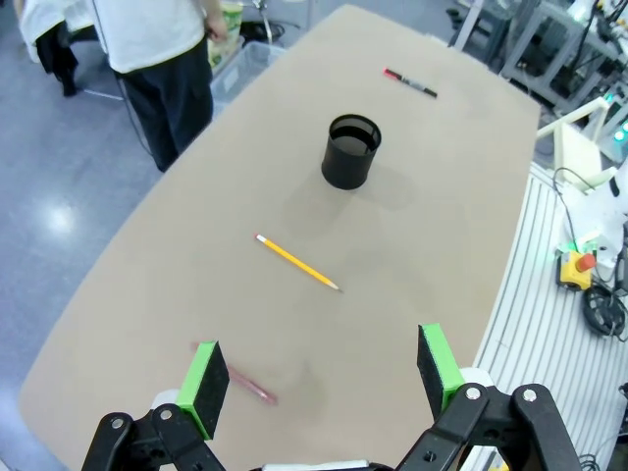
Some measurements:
**Determine whether the surface at x=141, y=92 or the surface at x=64, y=25 is closer to the camera.**
surface at x=141, y=92

**Determine whether the surface at x=327, y=355 or the surface at x=27, y=81 is closer to the camera.**
surface at x=327, y=355

**Determine whether the surface at x=447, y=58 or the surface at x=49, y=99 is closer to the camera.**
surface at x=447, y=58

**How far into the scene is the surface at x=370, y=107, counting from the camera? Report lengths in millimetres.**
680

